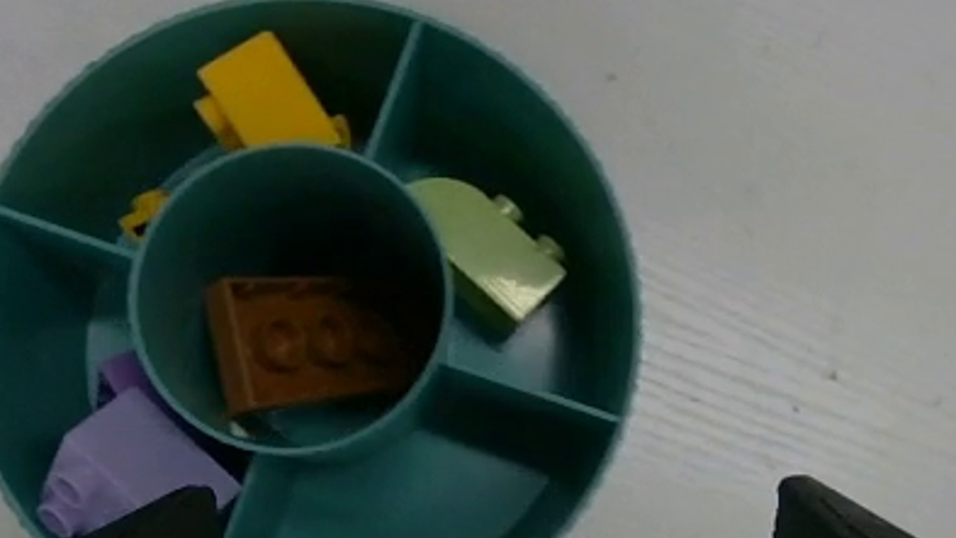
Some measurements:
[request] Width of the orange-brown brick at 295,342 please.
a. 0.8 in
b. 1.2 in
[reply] b. 1.2 in
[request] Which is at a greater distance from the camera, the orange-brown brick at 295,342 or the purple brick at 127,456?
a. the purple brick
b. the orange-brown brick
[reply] b. the orange-brown brick
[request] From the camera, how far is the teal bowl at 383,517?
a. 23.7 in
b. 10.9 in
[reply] b. 10.9 in
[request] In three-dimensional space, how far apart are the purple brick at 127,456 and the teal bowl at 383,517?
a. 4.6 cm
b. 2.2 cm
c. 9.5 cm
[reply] c. 9.5 cm
